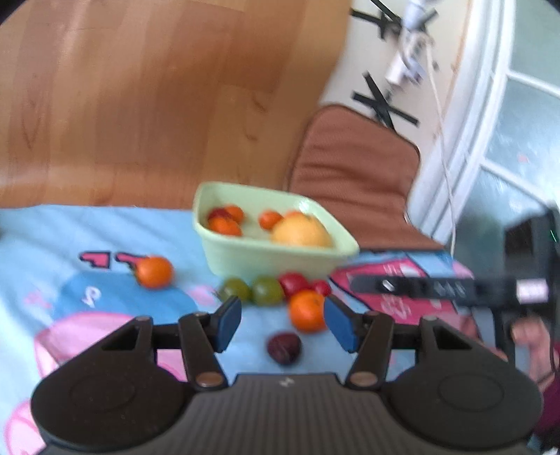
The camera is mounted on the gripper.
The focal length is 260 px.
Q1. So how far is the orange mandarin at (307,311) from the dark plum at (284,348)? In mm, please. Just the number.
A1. 44

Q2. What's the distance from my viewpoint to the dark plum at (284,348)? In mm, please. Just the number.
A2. 177

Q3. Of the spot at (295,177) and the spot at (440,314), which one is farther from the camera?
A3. spot at (295,177)

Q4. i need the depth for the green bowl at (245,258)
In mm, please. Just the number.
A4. 237

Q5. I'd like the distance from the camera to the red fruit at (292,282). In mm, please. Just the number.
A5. 245

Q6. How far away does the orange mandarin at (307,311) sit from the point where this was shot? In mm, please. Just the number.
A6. 212

